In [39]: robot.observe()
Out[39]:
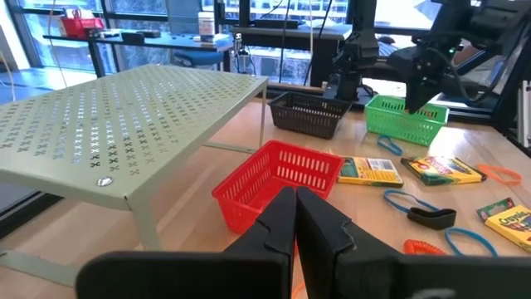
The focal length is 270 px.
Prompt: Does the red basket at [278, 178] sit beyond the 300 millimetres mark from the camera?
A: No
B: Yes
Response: B

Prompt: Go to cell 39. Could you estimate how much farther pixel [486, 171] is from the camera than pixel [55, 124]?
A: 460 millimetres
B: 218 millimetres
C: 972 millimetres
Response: B

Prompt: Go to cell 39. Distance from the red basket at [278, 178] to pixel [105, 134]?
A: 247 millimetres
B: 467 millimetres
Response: A

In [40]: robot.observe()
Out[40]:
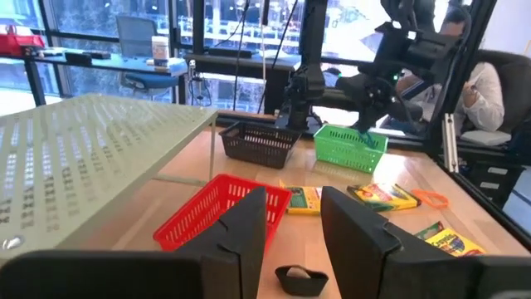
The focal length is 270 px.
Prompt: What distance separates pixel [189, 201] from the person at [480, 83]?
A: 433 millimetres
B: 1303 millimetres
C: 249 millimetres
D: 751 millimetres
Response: B

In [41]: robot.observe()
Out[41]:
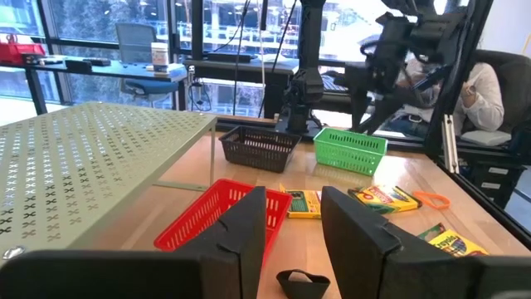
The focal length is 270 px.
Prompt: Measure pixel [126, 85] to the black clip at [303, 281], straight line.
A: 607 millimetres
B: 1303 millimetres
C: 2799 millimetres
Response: C

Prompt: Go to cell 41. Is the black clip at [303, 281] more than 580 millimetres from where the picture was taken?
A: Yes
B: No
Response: B

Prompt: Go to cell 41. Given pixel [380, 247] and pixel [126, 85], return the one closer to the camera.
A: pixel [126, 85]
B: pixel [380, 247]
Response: B

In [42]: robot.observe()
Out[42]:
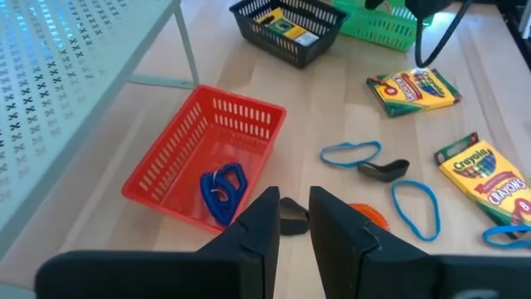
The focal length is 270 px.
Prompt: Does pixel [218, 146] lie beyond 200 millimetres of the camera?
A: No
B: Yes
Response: B

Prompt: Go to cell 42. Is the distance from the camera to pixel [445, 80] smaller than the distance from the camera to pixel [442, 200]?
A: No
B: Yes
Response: A

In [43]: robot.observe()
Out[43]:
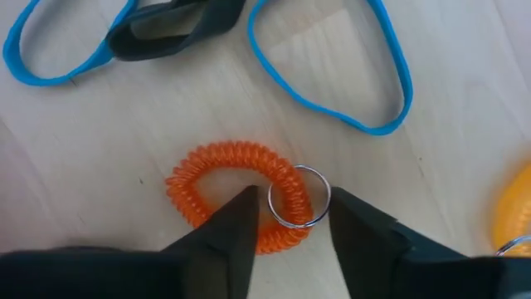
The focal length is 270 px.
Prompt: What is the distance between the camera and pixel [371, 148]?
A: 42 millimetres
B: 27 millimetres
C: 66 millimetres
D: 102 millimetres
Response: D

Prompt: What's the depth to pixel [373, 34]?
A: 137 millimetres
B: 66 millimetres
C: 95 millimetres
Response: C

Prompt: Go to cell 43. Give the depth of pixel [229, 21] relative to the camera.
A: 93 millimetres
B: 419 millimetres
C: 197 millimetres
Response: A

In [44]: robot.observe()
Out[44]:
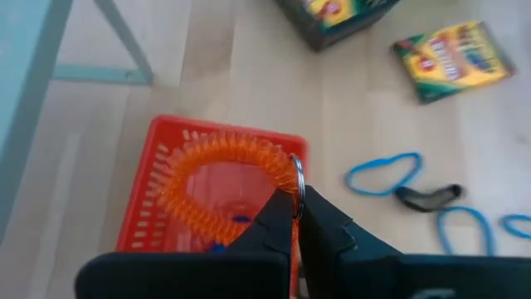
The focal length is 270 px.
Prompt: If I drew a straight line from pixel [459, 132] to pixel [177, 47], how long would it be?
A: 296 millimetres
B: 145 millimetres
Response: A

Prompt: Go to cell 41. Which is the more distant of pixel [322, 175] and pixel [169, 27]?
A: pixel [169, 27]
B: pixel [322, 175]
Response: A

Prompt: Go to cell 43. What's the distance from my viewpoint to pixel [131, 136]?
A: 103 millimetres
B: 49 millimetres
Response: A

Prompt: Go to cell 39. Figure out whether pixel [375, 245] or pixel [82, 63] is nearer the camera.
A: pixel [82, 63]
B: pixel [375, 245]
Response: B

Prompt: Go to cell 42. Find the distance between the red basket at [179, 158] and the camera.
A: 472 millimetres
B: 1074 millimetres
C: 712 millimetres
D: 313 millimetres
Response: D

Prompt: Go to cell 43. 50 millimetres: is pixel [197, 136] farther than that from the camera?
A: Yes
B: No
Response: A

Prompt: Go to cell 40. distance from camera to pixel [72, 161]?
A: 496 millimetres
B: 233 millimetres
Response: B

